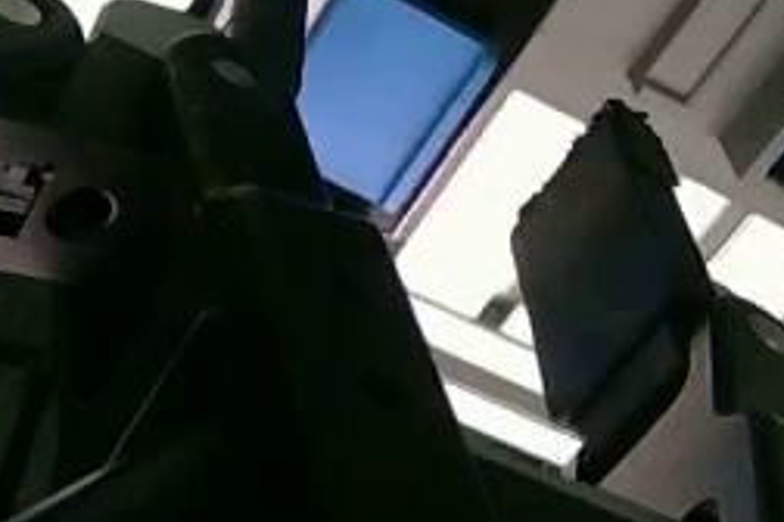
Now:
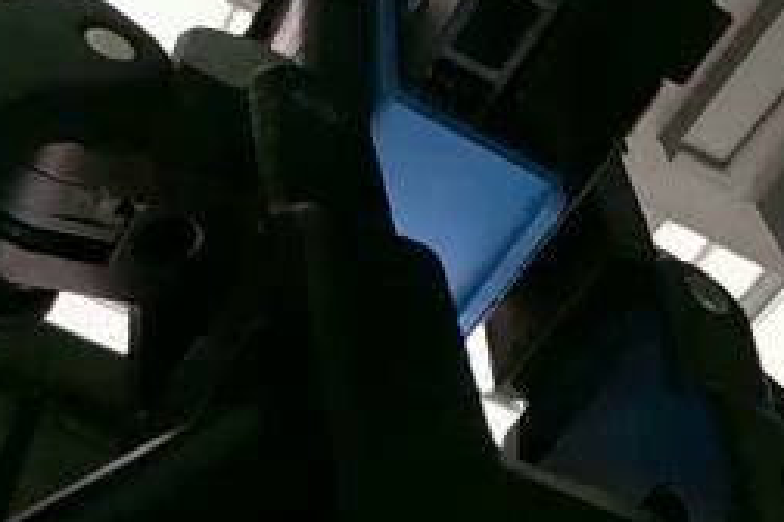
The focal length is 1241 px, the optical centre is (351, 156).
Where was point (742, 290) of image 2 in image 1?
[711, 224]
